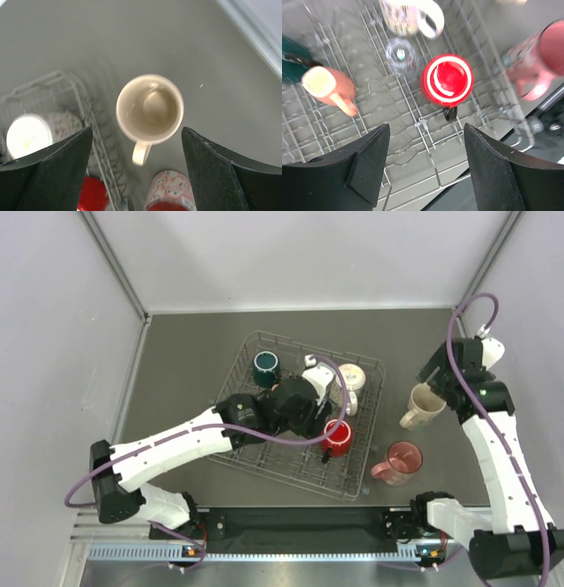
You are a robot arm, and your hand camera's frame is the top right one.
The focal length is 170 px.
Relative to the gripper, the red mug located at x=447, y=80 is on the right.
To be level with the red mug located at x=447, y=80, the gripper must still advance 0.123 m.
